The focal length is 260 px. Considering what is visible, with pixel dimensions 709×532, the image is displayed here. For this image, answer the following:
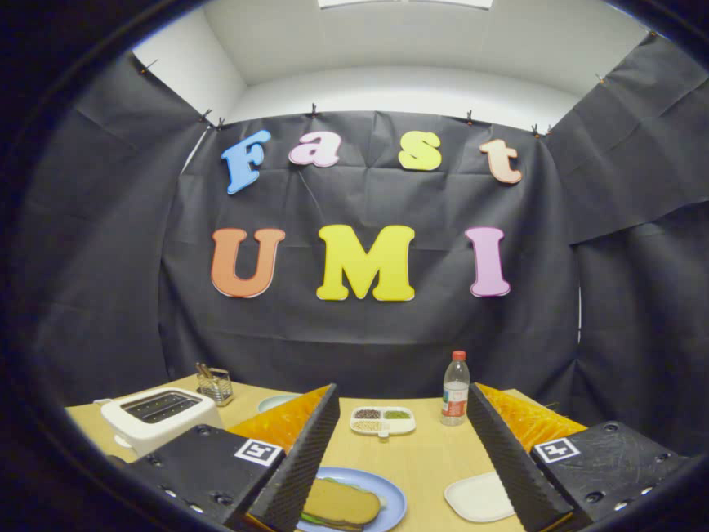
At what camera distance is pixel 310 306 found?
3.044ft

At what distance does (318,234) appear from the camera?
3.242 ft

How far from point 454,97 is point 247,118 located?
47.54 inches

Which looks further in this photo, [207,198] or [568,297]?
[207,198]

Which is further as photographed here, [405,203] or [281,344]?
[405,203]

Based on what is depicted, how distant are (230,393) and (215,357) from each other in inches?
11.86

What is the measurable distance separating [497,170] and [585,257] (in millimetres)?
571

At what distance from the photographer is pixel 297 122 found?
1.119 m

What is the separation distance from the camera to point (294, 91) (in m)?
1.266

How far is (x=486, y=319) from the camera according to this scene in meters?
0.870

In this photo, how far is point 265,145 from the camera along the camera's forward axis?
109.0 cm

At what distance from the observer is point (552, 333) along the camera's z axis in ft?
2.531

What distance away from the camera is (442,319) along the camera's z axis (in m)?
0.879

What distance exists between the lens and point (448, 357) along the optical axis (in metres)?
0.853

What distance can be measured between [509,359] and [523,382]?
0.138 m

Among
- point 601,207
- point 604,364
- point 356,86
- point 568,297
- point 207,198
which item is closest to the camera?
point 604,364

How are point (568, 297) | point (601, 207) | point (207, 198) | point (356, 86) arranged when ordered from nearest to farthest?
point (601, 207) < point (568, 297) < point (207, 198) < point (356, 86)

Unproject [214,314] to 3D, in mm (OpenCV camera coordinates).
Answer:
(-571, 208, 925)

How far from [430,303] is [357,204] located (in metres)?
0.511

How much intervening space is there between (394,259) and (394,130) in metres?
0.705

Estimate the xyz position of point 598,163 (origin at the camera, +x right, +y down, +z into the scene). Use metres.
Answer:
(0.878, -0.474, 0.584)

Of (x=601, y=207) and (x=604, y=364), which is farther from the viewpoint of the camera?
(x=601, y=207)

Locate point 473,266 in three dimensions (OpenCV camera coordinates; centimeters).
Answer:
(43.9, -0.1, 91.0)
